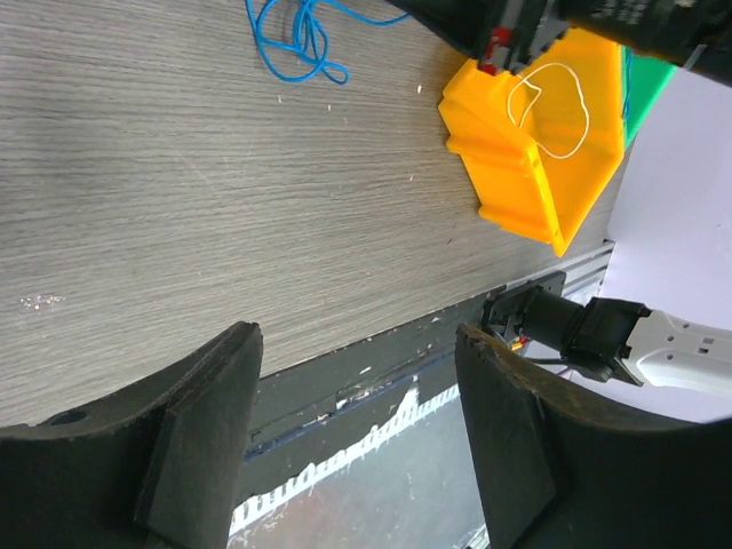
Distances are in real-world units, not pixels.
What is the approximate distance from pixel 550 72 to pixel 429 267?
0.19 metres

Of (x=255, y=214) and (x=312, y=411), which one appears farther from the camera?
(x=312, y=411)

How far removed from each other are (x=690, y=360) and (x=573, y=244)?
25.6 centimetres

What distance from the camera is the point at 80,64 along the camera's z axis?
0.17m

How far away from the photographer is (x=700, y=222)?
66.4 cm

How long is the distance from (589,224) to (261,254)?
1.807ft

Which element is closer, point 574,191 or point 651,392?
point 574,191

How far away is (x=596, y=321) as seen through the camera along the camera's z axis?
48.0cm

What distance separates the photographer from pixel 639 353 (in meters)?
0.43

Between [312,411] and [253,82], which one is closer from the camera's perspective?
[253,82]

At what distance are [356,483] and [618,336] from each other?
302mm

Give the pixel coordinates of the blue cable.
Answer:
(300, 34)

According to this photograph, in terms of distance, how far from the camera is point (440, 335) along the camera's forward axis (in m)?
0.45

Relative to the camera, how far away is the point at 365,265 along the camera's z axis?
0.33 metres

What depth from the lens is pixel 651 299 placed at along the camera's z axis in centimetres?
75.3

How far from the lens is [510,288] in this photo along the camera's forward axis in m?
0.53

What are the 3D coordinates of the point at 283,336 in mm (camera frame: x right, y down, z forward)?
(-56, 40, 299)

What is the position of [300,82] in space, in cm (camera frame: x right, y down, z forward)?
(-3.6, -10.5, 24.3)
